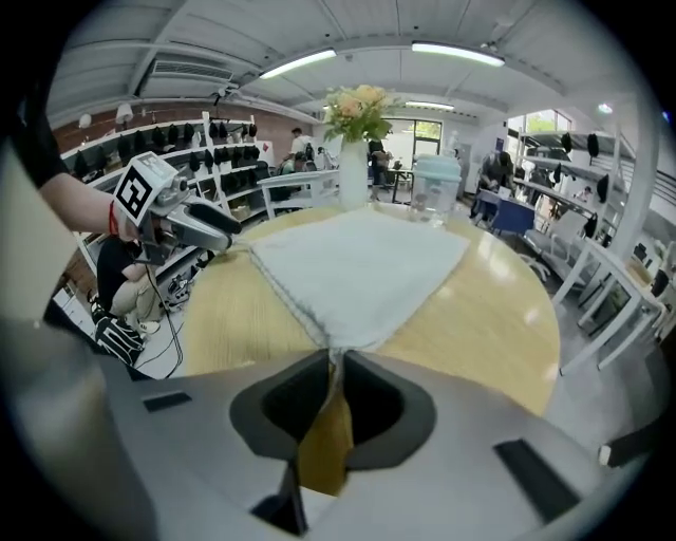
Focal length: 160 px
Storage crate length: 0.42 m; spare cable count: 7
Question: I want to know how far the point near (x=355, y=264) is from the camera. Answer in millimeters. Tell me briefly.
Answer: Estimated at 179 mm.

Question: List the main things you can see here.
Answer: Round table, white cloth, flower vase, grippers, shelves, people

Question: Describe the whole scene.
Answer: A white cloth lies on a round wooden table, with a gripper in the foreground holding one corner and another gripper at the left near a second corner. A white vase of flowers and a clear container with a light blue lid stand at the far side of the table. Behind them is a busy room with shelves of dark items, white furniture and several people.

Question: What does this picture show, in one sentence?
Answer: It shows a fisheye view of two grippers handling a white cloth on a round wooden table in a busy workroom.

Question: In the actual world, the point at (x=302, y=300) is how far from the point near (x=355, y=264), in millimeters? Tell me briefly.
Answer: approx 70 mm

Question: Tell me if the point at (x=302, y=300) is beyond 100 mm from the camera. Write 1 for yes and 0 for no.
Answer: 1

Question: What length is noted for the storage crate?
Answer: 0.42 m

